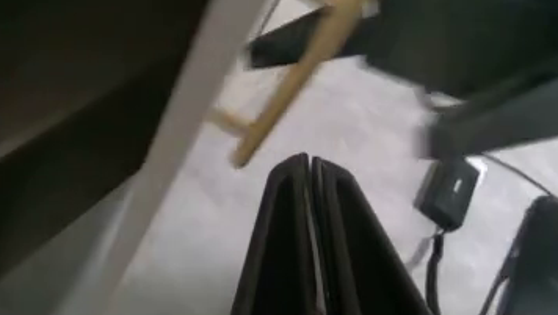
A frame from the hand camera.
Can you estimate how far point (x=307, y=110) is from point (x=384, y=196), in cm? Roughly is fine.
Just about 25 cm.
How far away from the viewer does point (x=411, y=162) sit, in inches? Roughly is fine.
47 in, roughly.
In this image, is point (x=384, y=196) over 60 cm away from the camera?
yep
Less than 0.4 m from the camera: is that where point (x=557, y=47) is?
yep
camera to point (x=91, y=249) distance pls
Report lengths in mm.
It's 732 mm away.
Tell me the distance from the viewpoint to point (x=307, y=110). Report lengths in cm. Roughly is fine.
Close to 108 cm.
